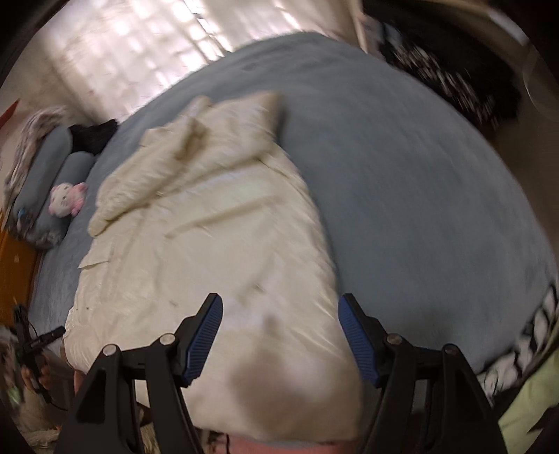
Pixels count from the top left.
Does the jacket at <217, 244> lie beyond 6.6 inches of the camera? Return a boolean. True
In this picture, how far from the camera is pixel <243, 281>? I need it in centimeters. 20.6
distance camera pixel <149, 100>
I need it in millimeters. 1032
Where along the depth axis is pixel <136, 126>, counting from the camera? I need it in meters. 0.784
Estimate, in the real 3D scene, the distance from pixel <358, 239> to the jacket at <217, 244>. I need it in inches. 6.2
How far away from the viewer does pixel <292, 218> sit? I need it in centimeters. 22.9
